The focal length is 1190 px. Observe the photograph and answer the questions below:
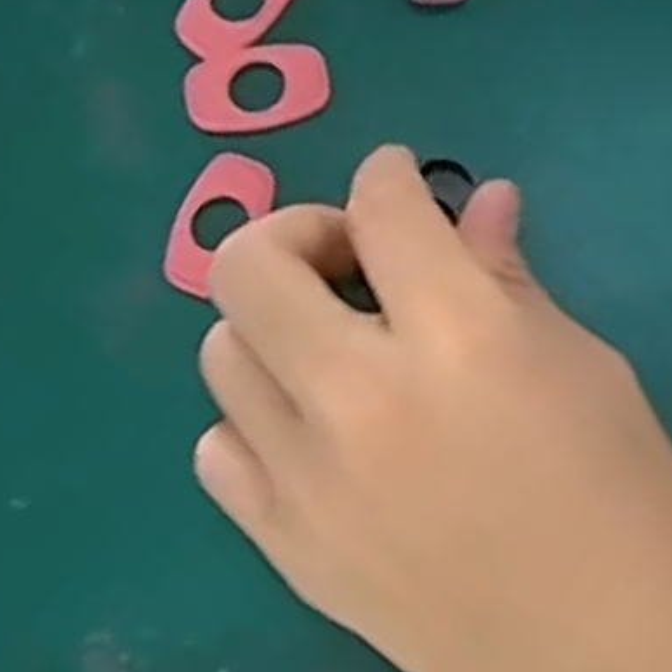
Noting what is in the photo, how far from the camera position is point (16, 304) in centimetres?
28.0

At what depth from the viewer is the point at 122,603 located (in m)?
0.264

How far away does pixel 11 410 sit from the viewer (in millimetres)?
276

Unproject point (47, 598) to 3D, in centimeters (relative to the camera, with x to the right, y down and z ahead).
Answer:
(-6.0, 5.4, 26.6)

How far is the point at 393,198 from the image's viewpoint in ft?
0.737

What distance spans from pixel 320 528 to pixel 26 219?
0.358 ft

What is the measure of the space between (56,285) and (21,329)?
0.040 ft

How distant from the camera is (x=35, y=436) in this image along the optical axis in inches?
10.80

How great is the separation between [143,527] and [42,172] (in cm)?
8.4

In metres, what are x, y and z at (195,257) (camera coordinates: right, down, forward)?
(-0.031, -0.018, 0.269)

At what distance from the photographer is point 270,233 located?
233 millimetres

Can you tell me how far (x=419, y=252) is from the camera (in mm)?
216

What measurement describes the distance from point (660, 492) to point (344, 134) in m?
0.114

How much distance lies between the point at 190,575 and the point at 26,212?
9.0 cm

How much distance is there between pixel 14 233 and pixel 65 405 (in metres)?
0.042

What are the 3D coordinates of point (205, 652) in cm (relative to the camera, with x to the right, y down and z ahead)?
(-2.6, 6.5, 25.9)

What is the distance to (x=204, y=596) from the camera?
26.2 cm

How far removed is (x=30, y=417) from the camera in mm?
275
